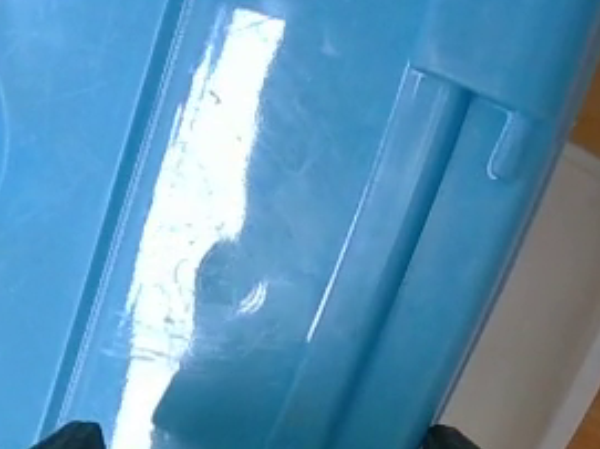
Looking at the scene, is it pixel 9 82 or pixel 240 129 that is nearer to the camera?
pixel 240 129

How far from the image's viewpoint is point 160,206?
0.508 feet

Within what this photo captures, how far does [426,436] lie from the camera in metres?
0.14

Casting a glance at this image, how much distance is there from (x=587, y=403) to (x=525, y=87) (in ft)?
0.23

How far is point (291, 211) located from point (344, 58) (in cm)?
2.5

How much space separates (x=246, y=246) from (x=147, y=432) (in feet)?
0.14

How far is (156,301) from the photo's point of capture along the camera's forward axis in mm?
156

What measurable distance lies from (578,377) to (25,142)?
115mm

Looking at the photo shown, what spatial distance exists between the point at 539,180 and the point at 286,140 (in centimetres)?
4.1

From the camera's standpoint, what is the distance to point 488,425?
17.2 centimetres

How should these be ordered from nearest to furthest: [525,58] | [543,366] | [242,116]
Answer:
[525,58] → [242,116] → [543,366]

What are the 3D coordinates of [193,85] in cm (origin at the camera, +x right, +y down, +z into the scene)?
(-1.8, -2.3, 15.0)

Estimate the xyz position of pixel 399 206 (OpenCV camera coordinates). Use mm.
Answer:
(15, -2, 134)

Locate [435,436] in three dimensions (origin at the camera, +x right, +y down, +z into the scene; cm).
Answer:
(2.2, 3.4, 13.6)

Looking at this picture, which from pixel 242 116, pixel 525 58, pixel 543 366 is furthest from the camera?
pixel 543 366

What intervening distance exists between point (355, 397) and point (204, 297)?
0.03 meters

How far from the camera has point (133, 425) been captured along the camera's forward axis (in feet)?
0.52

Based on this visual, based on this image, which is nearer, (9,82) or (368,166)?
(368,166)

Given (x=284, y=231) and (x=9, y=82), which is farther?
(x=9, y=82)

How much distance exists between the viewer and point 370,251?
13.6 centimetres

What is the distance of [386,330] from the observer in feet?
0.45

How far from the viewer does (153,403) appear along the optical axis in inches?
6.17

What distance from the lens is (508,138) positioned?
127 millimetres
